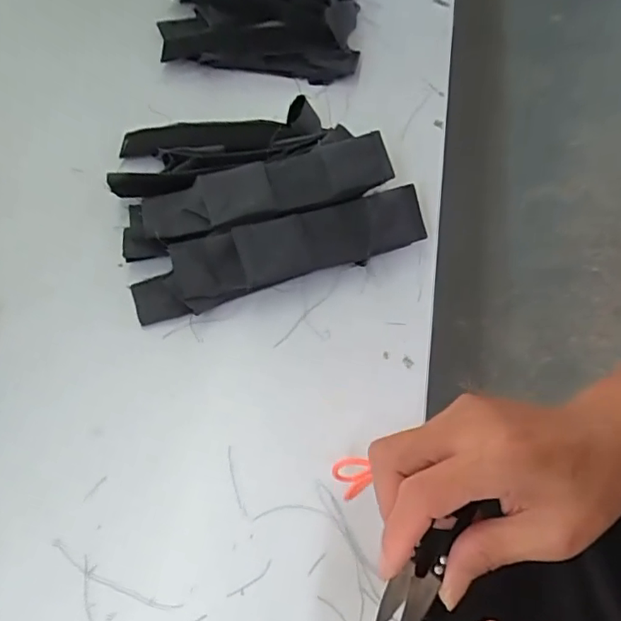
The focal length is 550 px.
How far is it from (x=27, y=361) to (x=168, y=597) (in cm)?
21.1

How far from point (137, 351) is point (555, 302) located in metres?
1.251

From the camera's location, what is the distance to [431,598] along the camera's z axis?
226 mm

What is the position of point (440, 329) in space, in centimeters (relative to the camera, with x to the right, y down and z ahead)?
(31.3, 4.7, 134.7)

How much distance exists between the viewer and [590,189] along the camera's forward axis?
158.3 centimetres

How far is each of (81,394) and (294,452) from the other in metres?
0.164

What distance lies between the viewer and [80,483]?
1.164 ft

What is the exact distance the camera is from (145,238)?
443mm

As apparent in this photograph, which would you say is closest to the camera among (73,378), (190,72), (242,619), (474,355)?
(242,619)

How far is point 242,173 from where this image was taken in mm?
450

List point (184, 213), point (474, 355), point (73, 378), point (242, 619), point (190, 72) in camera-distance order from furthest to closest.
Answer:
1. point (474, 355)
2. point (190, 72)
3. point (184, 213)
4. point (73, 378)
5. point (242, 619)

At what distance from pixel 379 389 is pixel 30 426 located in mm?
253

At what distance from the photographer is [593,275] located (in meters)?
1.452

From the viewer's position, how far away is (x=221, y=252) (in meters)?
0.429

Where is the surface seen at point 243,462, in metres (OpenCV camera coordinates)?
(-0.045, 0.103, 0.365)

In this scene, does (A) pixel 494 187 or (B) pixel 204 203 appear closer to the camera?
(B) pixel 204 203

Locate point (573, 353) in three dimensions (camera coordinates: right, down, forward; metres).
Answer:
(0.631, 0.106, 1.351)

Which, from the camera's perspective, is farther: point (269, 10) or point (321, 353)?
point (269, 10)

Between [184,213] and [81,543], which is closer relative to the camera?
[81,543]

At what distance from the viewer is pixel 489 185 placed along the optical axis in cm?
140.1

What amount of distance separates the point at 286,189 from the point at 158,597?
0.305m

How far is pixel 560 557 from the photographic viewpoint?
0.723 feet

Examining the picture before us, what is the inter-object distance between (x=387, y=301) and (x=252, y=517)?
19.8cm
